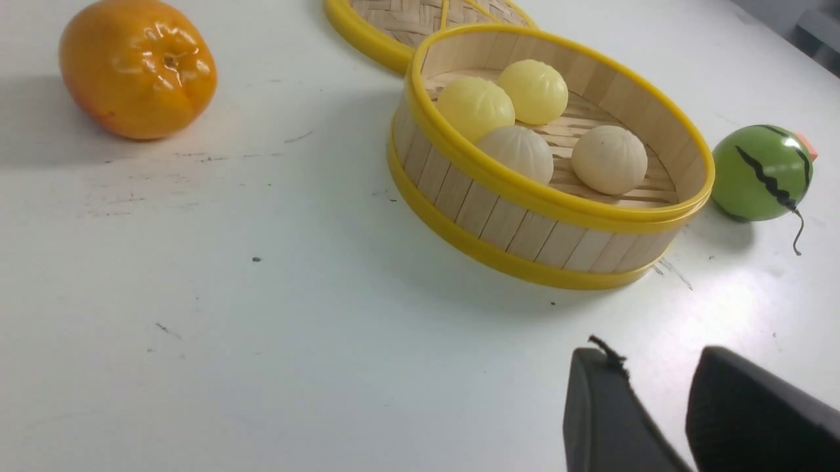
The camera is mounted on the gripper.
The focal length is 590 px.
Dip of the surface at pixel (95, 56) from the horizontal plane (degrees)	60°
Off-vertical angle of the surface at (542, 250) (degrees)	2°
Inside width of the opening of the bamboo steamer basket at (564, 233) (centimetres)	21.1 cm
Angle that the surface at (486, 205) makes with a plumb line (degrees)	3°
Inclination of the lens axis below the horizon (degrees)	41°
